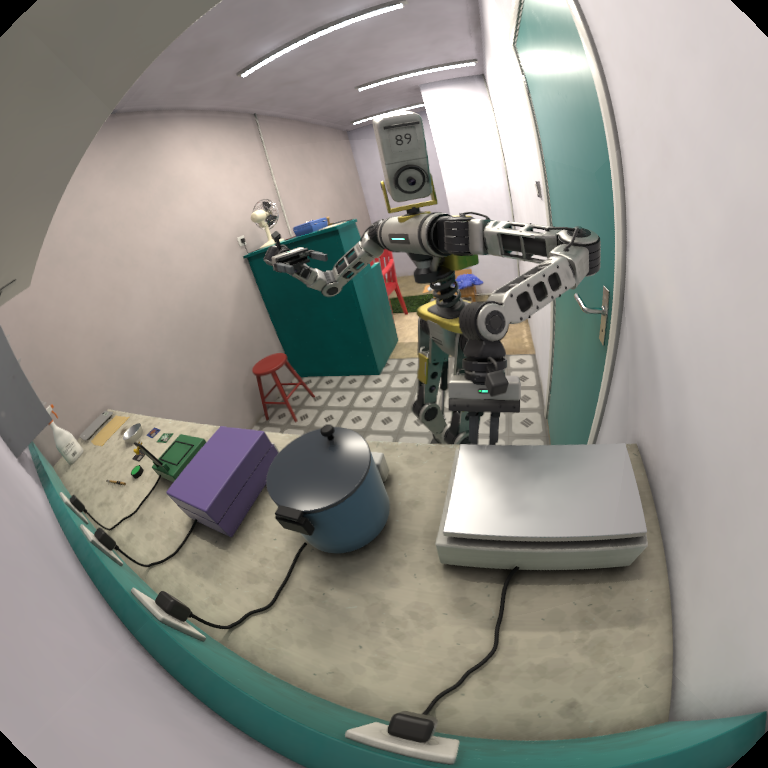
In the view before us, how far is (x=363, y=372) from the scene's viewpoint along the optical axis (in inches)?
103.60

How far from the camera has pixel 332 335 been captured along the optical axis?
8.188ft

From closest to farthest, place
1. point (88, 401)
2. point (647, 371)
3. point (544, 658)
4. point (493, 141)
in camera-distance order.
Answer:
point (544, 658), point (647, 371), point (88, 401), point (493, 141)

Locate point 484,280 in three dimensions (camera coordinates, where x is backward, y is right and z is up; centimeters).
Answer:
(-346.9, 120.5, 124.1)

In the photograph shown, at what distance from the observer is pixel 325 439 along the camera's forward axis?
475 mm

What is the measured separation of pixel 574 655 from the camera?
222 mm

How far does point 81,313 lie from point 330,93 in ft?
9.558

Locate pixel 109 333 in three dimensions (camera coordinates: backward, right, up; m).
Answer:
(-1.256, -1.541, 0.284)

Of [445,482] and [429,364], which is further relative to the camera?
[429,364]

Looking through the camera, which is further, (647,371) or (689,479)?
(647,371)

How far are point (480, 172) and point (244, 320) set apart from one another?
9.283 ft

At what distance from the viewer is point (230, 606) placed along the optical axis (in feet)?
1.224

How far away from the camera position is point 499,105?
1728 mm

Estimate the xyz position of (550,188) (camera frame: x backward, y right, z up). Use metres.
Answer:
(-0.982, 0.687, 0.807)

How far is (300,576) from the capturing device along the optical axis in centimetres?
41.3

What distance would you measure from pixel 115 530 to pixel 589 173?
4.949 feet

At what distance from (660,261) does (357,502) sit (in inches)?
22.69

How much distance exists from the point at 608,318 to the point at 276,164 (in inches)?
126.25

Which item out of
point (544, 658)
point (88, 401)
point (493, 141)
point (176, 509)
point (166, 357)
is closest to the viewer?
point (544, 658)

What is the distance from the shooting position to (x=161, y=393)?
1609 mm

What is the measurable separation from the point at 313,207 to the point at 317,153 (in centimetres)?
86.0

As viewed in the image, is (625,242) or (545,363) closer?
(625,242)

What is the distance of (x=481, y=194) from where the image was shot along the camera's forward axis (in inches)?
112.98
